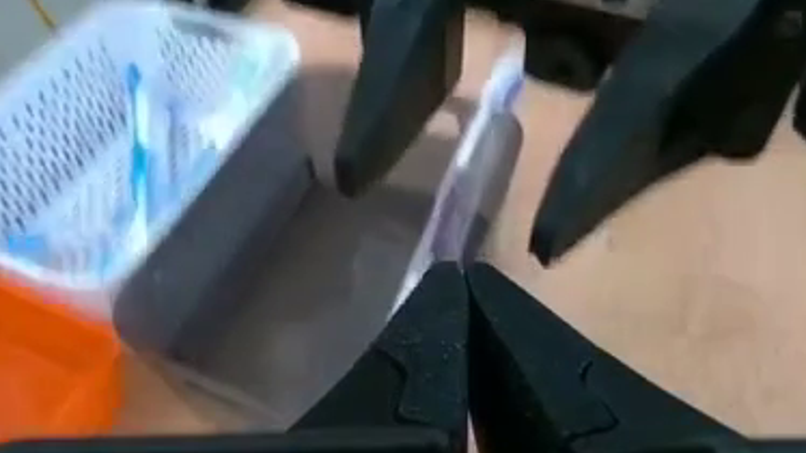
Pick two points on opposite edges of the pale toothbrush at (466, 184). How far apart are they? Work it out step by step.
Physical size ~ 3.3 cm
Edge pixels: (445, 176), (503, 199)
Size in the image = sqrt((503 - 445)**2 + (199 - 176)**2) = 62 px
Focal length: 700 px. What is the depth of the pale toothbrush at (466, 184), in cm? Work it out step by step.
Distance from the camera = focal length * physical size / size in the image = 700 * 3.3 / 62 = 37.3 cm
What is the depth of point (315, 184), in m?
0.444
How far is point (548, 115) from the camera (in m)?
0.481
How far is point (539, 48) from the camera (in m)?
0.189
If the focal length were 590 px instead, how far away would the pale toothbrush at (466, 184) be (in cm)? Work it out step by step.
Distance from the camera = focal length * physical size / size in the image = 590 * 3.3 / 62 = 31.4 cm
